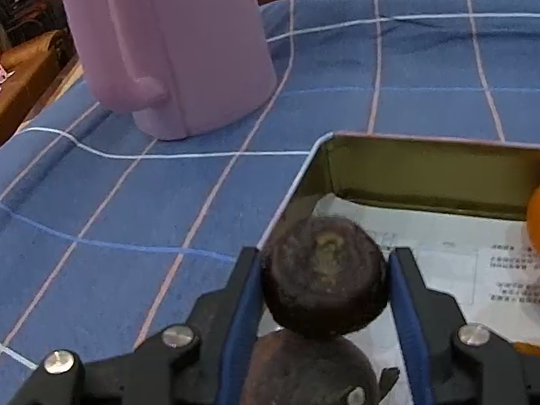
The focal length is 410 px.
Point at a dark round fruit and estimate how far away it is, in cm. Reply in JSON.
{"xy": [322, 272], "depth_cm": 10.8}
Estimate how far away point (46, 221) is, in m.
0.24
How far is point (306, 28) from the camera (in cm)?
39.5
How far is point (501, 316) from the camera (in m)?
0.15
